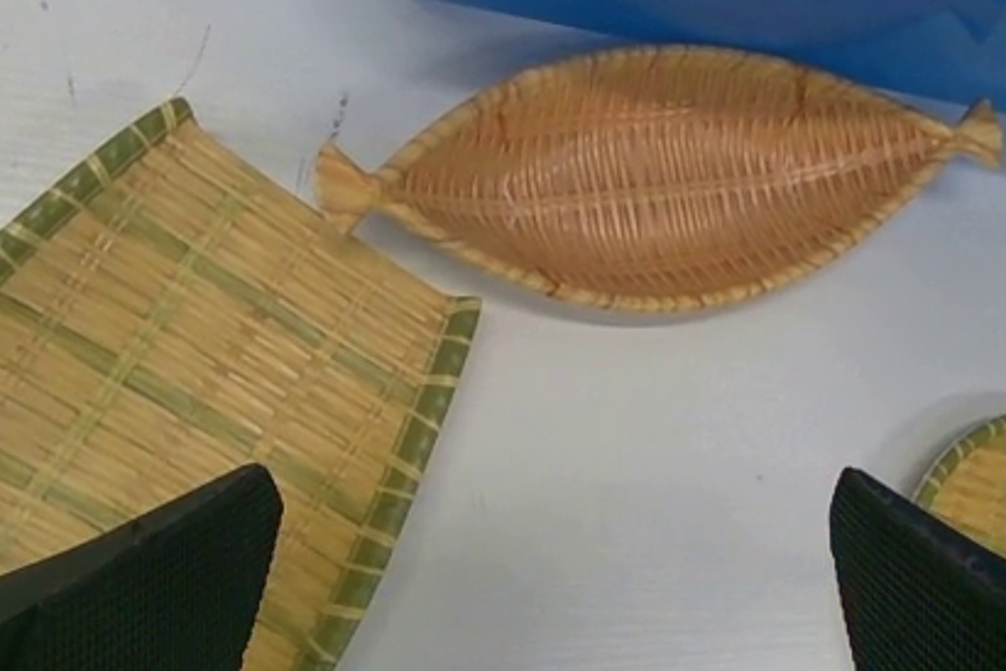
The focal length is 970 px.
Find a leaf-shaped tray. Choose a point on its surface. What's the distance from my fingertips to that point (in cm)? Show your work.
Where the fingertips would meet: at (548, 483), depth ~ 14.9 cm
Leaf-shaped tray: at (662, 177), depth ~ 40.4 cm
Ahead = object depth - fingertip depth = 40.4 - 14.9 = 25.5 cm
Right of the fingertips ~ 3.7 cm
Down from the fingertips ~ -10.0 cm
Straight-line distance = sqrt(ahead**2 + right**2 + down**2) = sqrt(25.5**2 + 3.7**2 + (-10.0)**2) = 27.6 cm
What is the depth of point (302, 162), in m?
0.358
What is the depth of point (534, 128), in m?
0.372
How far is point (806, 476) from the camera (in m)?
0.425
